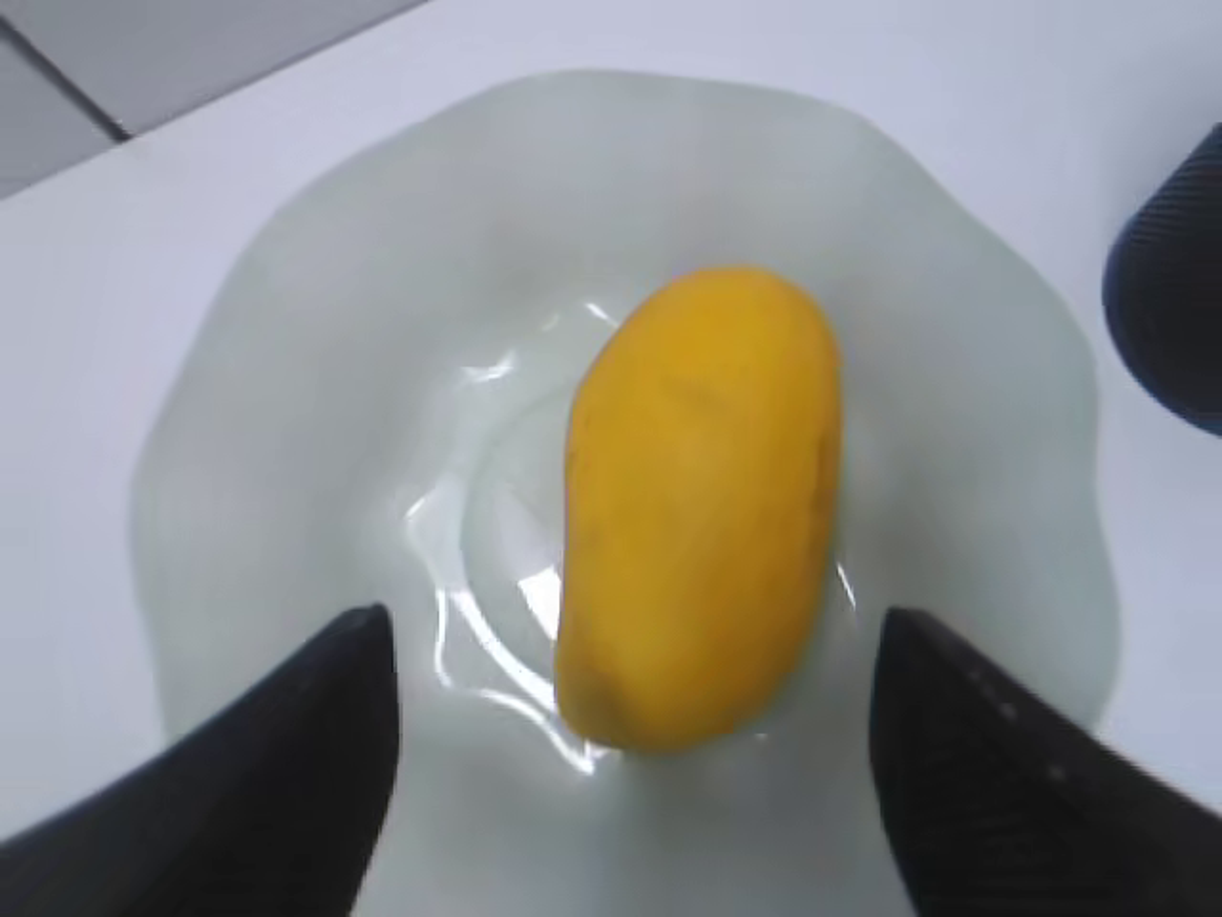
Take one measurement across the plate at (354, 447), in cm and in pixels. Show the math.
True size ~ 23.0 cm
Opposite edges: (132, 494), (1093, 494)
Size in the image = 1093 - 132 = 961 px
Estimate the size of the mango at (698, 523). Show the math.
True size ~ 10.6 cm
Opposite edges: (688, 748), (711, 269)
Size in the image = sqrt((711 - 688)**2 + (748 - 269)**2) = 480 px
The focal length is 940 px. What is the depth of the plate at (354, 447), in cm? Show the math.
Depth = focal length * true size / size in the image = 940 * 23.0 / 961 = 22.5 cm
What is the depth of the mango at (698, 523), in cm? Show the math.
Depth = focal length * true size / size in the image = 940 * 10.6 / 480 = 20.8 cm
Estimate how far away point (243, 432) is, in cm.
22.3
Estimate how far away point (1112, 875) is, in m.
0.066
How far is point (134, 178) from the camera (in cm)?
29.2
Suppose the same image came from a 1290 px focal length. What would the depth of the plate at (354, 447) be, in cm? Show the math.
Depth = focal length * true size / size in the image = 1290 * 23.0 / 961 = 30.9 cm
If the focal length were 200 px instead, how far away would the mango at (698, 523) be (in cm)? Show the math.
Depth = focal length * true size / size in the image = 200 * 10.6 / 480 = 4.4 cm
